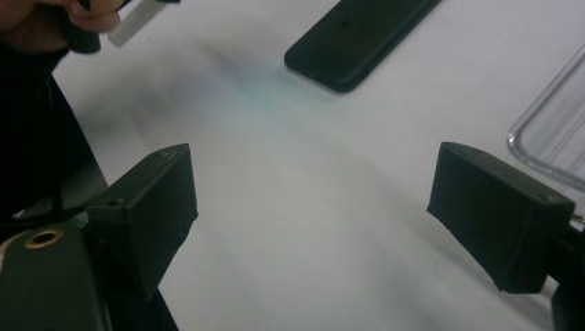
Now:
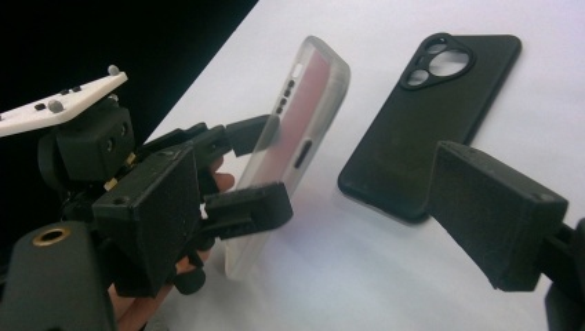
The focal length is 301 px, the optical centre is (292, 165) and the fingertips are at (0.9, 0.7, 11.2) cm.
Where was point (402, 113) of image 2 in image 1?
[356, 4]
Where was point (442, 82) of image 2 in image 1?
out of view
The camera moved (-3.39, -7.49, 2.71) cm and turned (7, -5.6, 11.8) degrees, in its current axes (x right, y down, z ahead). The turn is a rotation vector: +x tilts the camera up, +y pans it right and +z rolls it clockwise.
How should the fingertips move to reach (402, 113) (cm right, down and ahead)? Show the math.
Same point in image 1: (356, 4)
Lens distortion: small
Corrected for the turn = (356, 4) rotated by (-7, 5.6, -11.8) degrees = (353, 34)
Shift in y = 34 - 113 = -79 px
Pixels from centre = 34 - 165 = -131 px
Depth = (focal length * move down - pixels from centre * move ahead) / shift = (301 * (-7.49) - (-131) * 2.71) / (-79) = (-2254.49 - (-355.01)) / (-79) = -1899.48 / (-79) = 24.0 cm
Right of the camera = (x - centre x) * depth / focal length = (402 - 292) * 24.0 / 301 = 8.8 cm
Down from the camera = (y - centre y) * depth / focal length = (113 - 165) * 24.0 / 301 = -4.1 cm
Offset = (right, down, depth) - fingertips = (8.8, -4.1, 24.0) - (0.9, 0.7, 11.2) = (7.9, -4.8, 12.8) cm
Is that point where the fingertips would close? no
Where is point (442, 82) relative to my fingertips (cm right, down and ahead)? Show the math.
Same point in image 1: out of view, so can't triangulate
Estimated depth ≈ 23.4 cm
Right of the camera = (x - centre x) * depth / focal length = (442 - 292) * 23.4 / 301 = 11.7 cm
Down from the camera = (y - centre y) * depth / focal length = (82 - 165) * 23.4 / 301 = -6.5 cm
Offset = (right, down, depth) - fingertips = (11.7, -6.5, 23.4) - (0.9, 0.7, 11.2) = (10.8, -7.2, 12.2) cm
Is that point where the fingertips would close? no
